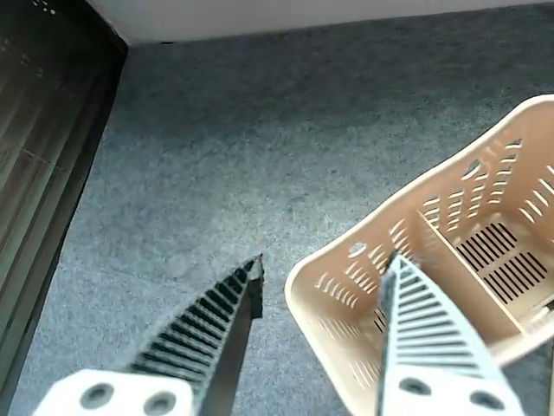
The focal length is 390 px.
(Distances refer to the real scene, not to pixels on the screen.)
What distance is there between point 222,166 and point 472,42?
0.266 meters

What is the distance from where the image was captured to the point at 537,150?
0.716ft

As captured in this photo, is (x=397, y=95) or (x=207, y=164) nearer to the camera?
(x=397, y=95)

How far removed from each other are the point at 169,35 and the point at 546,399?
0.541 meters

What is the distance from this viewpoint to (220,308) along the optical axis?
10.6cm

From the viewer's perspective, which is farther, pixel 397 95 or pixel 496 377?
pixel 397 95

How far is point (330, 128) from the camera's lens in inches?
15.09

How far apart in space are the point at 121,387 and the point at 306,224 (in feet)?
0.953

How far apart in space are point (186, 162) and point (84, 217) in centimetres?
14.2

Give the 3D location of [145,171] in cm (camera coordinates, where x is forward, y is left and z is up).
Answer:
(45.1, 15.1, 4.1)

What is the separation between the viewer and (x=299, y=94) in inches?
16.16

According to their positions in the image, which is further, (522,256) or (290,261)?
(290,261)

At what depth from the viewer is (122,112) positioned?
1.633 ft

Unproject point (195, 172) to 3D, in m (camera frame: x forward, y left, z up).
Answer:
(0.425, 0.089, 0.038)

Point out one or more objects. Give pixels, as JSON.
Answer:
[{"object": "cream slotted plastic basket", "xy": [363, 251]}]

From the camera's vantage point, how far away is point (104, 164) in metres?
0.478

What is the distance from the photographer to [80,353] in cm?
39.9

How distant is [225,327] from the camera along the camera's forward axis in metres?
0.100
